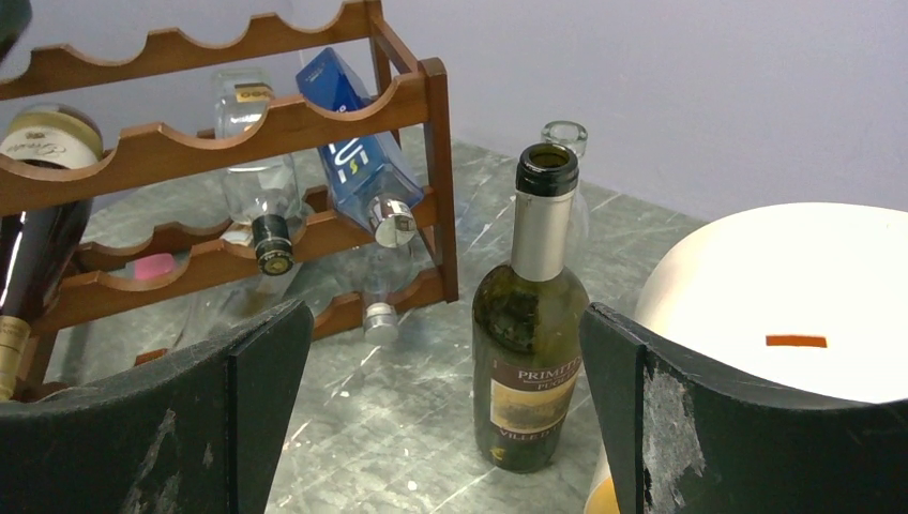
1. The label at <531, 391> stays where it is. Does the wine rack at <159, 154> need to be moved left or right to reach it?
Right
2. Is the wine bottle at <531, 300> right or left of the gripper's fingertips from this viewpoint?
Right
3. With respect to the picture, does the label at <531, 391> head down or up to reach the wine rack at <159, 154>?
Up
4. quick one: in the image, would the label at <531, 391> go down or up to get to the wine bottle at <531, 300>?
Up
